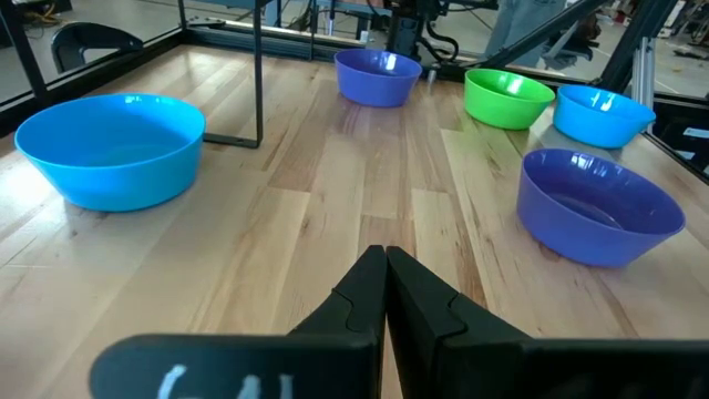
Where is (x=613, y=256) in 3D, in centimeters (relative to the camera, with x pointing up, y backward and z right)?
(-4.0, -26.1, 18.8)

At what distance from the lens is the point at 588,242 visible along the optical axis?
0.257 meters

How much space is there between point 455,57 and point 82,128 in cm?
54.6

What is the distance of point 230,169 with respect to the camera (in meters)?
0.318

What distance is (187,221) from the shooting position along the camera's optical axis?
25.7 cm

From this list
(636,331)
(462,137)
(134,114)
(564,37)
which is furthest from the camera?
(564,37)

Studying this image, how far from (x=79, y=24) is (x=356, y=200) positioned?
0.431 metres

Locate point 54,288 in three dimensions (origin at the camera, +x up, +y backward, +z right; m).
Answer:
(-0.048, -0.198, -0.168)

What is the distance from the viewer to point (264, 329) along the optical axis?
7.71 inches

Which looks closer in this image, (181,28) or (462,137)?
(462,137)

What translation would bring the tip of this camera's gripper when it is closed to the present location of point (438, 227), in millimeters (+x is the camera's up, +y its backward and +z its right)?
(-1, -180, 55)

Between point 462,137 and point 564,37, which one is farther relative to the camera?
point 564,37

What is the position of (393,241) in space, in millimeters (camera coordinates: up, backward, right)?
(-29, -271, 28)

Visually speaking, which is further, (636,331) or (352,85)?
(352,85)

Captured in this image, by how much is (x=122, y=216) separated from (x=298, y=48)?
0.438m

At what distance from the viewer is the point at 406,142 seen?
404 millimetres

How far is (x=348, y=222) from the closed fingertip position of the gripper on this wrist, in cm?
17.2

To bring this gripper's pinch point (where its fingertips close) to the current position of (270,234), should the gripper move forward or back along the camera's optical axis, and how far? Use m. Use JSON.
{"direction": "forward", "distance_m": 0.149}

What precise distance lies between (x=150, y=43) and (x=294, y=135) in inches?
11.77

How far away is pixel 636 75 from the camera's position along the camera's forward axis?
1.812 feet

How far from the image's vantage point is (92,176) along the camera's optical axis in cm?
22.4

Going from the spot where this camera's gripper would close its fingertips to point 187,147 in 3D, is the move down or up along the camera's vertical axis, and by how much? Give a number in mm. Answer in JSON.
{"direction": "up", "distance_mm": 59}

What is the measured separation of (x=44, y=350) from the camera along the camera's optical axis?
0.558 ft

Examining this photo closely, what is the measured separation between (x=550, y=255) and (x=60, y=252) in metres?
0.340

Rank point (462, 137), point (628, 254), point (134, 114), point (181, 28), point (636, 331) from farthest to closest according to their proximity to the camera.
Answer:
point (181, 28) > point (462, 137) > point (134, 114) > point (628, 254) > point (636, 331)

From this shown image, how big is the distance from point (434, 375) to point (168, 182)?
0.827 ft

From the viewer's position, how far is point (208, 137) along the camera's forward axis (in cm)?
35.2
